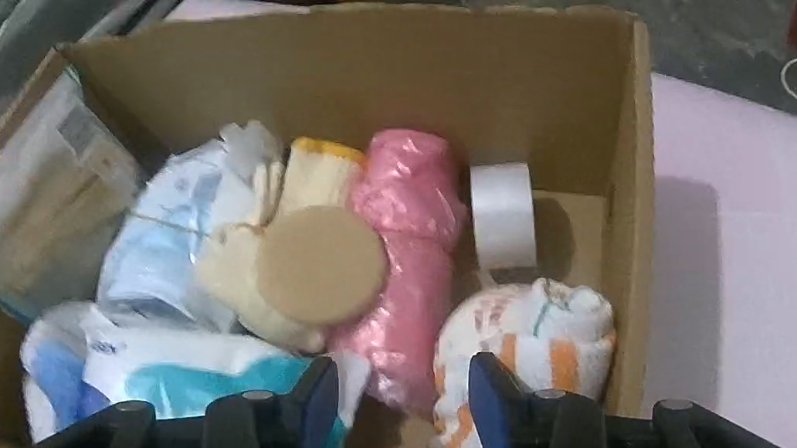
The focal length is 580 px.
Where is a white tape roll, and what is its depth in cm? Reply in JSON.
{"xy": [500, 189], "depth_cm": 24.3}
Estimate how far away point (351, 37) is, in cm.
23.0
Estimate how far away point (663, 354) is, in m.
0.233
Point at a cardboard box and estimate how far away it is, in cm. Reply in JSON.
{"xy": [547, 88], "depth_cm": 22.5}
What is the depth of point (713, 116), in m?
0.293
